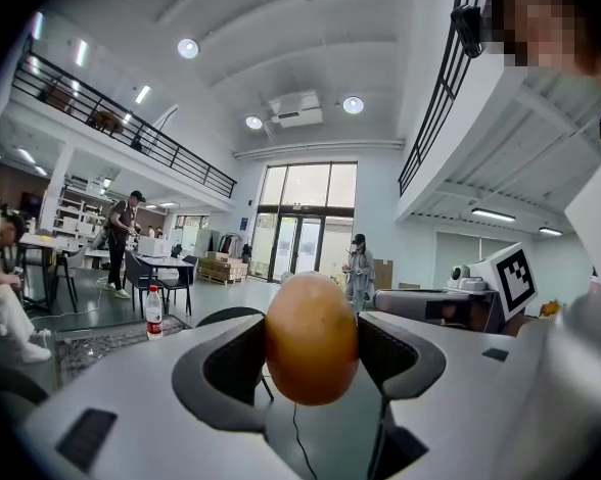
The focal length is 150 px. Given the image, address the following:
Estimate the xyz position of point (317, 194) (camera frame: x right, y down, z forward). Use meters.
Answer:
(0.543, -1.494, 4.910)

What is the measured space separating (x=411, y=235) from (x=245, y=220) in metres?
5.219

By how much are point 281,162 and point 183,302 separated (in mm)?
5297

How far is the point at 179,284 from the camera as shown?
1.784 m

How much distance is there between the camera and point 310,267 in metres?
4.643

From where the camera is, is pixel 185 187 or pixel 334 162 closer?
pixel 185 187

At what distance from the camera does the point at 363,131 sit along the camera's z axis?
4.056 m

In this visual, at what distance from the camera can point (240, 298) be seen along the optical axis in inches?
118.04

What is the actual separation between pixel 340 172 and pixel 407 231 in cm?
280.2

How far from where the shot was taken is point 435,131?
161.5 cm

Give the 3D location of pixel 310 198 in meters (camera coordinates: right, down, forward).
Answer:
(0.312, -1.367, 4.971)

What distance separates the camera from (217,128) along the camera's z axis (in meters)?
4.358

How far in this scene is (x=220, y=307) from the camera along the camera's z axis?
7.618ft

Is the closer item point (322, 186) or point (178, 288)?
point (178, 288)

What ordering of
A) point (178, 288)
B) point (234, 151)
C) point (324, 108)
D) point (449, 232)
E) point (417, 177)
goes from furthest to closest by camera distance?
point (234, 151) > point (324, 108) > point (449, 232) > point (417, 177) > point (178, 288)

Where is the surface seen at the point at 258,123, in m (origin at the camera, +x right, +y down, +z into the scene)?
(-1.332, -3.548, 3.982)

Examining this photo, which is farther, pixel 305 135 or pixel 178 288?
pixel 305 135

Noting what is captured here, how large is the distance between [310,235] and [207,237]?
3.660 metres

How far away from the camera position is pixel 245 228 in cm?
523.1

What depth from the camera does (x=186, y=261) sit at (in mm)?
2015

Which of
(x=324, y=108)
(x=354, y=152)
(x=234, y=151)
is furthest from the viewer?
(x=234, y=151)

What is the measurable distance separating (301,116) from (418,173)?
11.881 ft

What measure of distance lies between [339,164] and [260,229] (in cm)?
354.0
